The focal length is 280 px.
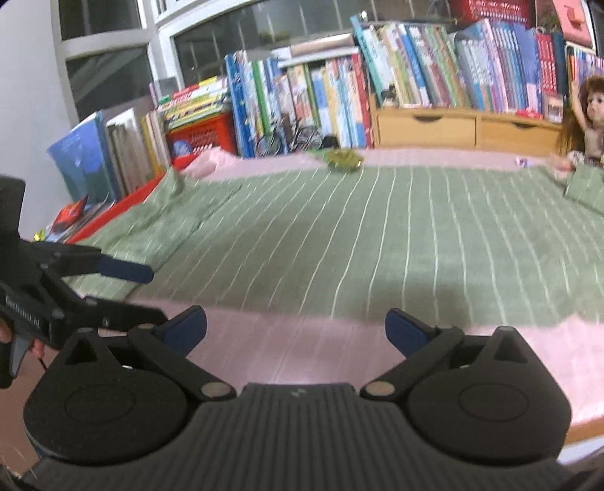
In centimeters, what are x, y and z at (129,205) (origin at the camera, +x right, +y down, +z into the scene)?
(-35.8, -7.5, 51.0)

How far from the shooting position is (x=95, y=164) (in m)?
0.49

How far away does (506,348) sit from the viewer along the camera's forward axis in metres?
0.07

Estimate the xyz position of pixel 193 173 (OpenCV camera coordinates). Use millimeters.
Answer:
(-256, -160, 626)

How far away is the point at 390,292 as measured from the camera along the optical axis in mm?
231

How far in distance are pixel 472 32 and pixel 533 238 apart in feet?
1.65

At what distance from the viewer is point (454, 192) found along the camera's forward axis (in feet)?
1.17

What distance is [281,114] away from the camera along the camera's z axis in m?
0.66

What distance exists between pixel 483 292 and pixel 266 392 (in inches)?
8.75

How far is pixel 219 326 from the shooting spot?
0.778ft

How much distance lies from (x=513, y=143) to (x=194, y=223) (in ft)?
2.22

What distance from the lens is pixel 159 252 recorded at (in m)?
0.37

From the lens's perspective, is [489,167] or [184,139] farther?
[184,139]

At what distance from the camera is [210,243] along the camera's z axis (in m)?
0.36

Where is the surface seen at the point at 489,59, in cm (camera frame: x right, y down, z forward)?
(41.5, -39.8, 40.9)

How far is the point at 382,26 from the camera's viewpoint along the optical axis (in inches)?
19.58

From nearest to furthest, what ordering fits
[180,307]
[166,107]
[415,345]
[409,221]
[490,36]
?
[415,345]
[180,307]
[409,221]
[490,36]
[166,107]

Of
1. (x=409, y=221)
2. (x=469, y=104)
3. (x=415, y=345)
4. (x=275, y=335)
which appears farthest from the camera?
(x=469, y=104)

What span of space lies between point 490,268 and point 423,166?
288 millimetres

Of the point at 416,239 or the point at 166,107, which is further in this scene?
the point at 166,107

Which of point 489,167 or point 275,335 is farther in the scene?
point 489,167

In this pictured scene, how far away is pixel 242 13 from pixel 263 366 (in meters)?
1.06

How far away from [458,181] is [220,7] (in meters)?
0.90
